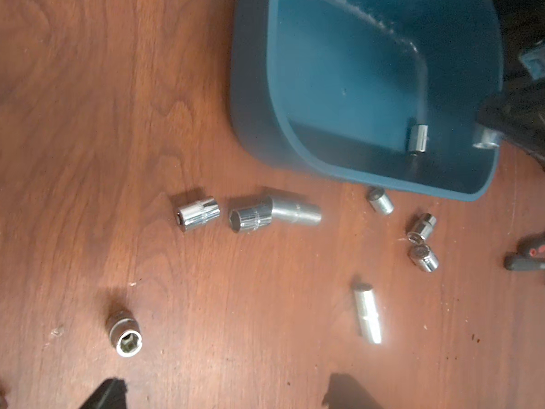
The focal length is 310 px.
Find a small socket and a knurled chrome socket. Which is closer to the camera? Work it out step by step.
Small socket: at (421, 231), depth ~ 30.7 cm
Knurled chrome socket: at (201, 212), depth ~ 19.2 cm
Depths: 19.2 < 30.7
Answer: knurled chrome socket
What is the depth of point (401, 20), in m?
0.282
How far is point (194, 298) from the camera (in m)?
0.208
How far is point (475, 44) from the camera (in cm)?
27.6
